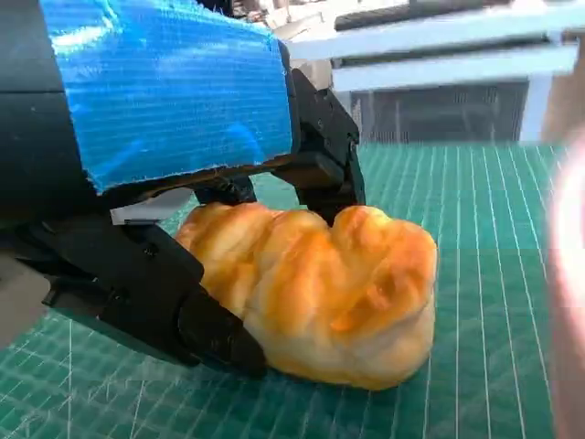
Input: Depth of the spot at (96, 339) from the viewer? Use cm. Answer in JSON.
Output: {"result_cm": 17.3}
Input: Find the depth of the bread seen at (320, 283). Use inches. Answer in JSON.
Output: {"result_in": 4.3}
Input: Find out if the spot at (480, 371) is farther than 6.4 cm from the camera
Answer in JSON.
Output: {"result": true}
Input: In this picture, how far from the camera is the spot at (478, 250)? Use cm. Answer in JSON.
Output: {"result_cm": 18.9}
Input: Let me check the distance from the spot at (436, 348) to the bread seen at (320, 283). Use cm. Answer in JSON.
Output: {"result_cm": 6.5}
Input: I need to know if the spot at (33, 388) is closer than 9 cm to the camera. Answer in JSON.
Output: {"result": false}
